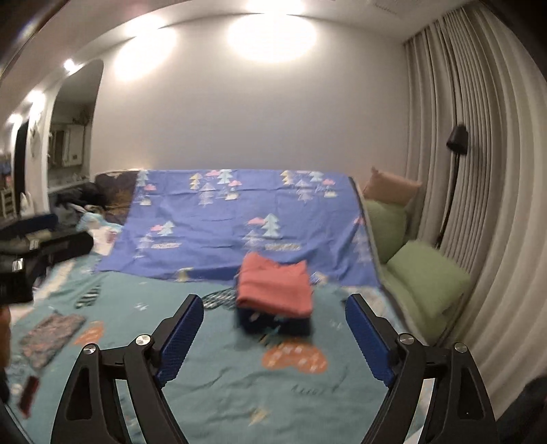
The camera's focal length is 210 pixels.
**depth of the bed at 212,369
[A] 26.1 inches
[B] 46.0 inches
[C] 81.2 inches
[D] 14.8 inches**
D

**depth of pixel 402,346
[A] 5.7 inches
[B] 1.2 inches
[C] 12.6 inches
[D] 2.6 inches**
D

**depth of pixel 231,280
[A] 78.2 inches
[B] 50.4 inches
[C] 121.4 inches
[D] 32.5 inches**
D

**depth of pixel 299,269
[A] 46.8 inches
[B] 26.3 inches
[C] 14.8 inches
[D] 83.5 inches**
B

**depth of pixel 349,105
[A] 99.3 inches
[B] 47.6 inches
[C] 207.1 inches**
B

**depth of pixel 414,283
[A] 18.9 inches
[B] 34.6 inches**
B

